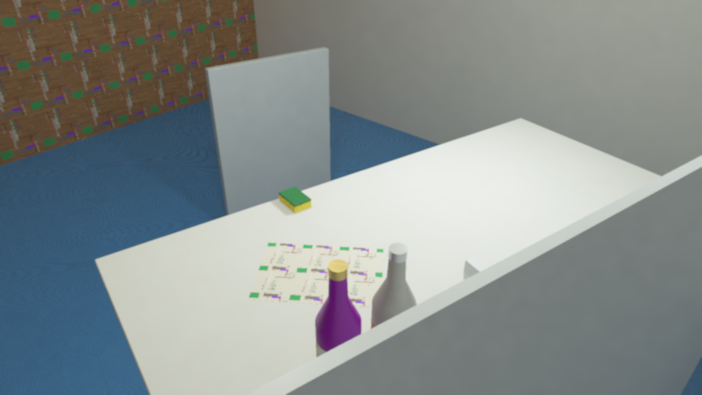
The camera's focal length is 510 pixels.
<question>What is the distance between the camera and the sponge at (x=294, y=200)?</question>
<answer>4.7 feet</answer>
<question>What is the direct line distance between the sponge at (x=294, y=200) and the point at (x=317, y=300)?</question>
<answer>1.2 feet</answer>
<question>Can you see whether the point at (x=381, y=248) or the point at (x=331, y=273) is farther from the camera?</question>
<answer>The point at (x=381, y=248)</answer>
